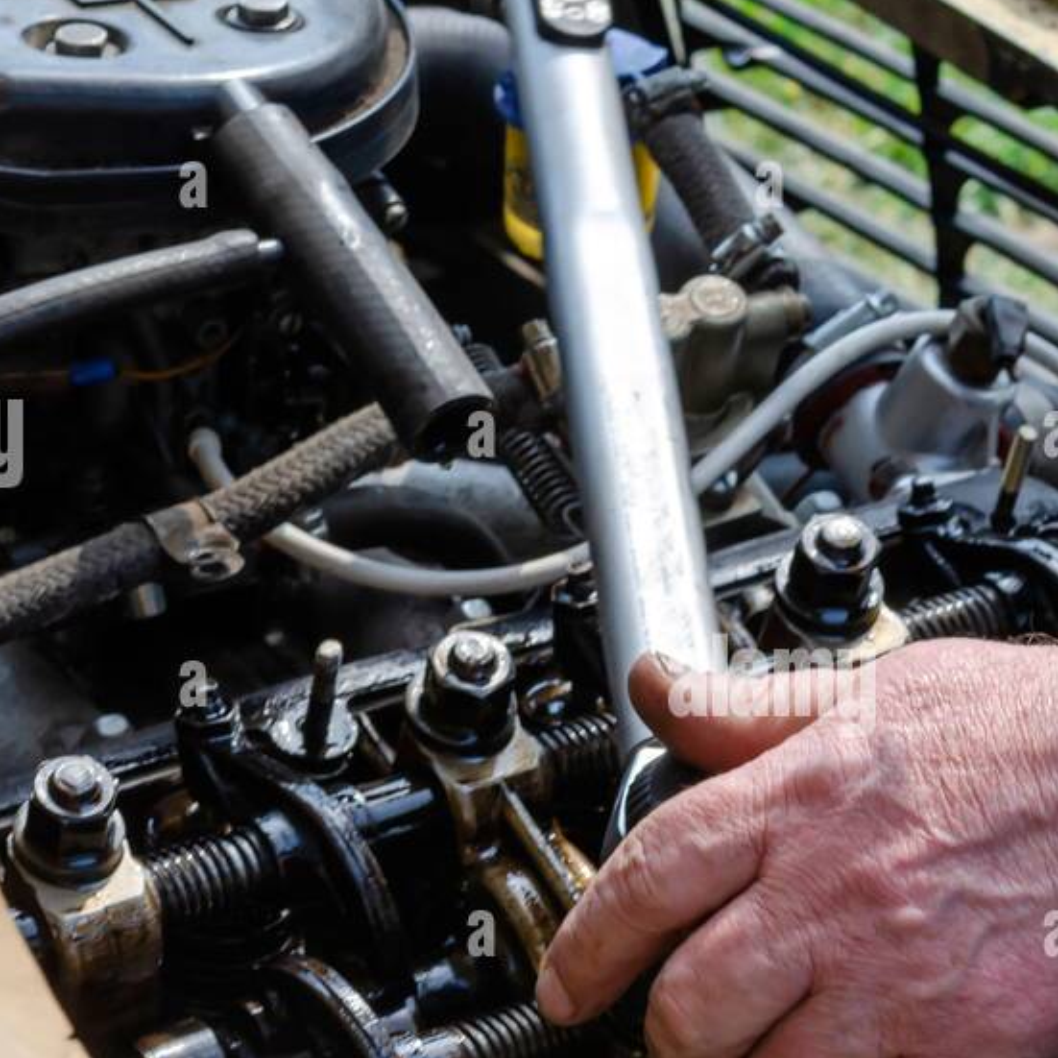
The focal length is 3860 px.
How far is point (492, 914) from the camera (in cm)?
97.1
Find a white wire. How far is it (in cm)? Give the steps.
Location: (813, 383)
Edges: (694, 480), (945, 308)
Size in pixels = sqrt((945 - 694)^2 + (480 - 308)^2) = 304 px
Actual size ≈ 9.1 cm
Depth = focal length * actual size / size in pixels = 3860 * 9.1 / 304 = 115.5 cm
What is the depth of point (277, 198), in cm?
100.0
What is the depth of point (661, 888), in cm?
90.3
